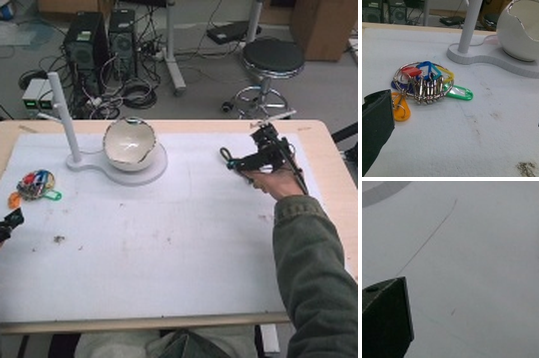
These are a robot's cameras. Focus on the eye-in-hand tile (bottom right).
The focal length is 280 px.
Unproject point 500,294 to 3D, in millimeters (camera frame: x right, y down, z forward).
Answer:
(36, 18, 196)

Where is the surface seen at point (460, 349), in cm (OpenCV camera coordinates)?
(0.7, 5.3, 18.5)

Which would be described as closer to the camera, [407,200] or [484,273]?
[484,273]

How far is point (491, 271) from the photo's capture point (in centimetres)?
20.6

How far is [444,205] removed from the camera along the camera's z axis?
0.245m

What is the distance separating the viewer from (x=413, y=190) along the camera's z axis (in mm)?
260

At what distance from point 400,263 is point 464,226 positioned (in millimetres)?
58

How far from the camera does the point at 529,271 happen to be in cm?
19.9

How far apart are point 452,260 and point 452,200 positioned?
0.059 meters

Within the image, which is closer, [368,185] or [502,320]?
[502,320]

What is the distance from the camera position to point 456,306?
200 mm

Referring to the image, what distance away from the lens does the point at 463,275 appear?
0.210 metres

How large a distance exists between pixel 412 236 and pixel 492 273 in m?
0.074

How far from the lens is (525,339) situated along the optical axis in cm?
17.8

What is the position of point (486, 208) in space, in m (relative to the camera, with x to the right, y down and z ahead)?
(0.030, -0.052, 0.234)

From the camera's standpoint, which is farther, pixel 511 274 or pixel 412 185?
pixel 412 185

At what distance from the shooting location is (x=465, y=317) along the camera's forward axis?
0.195 meters

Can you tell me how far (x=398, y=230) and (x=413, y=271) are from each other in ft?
0.141

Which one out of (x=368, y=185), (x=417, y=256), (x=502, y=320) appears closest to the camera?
(x=502, y=320)

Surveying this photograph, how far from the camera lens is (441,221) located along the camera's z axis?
0.238m

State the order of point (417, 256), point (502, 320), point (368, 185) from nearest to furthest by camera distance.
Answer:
point (502, 320), point (417, 256), point (368, 185)

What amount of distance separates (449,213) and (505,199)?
0.049m

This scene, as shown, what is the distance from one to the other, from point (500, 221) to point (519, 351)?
10.6 cm
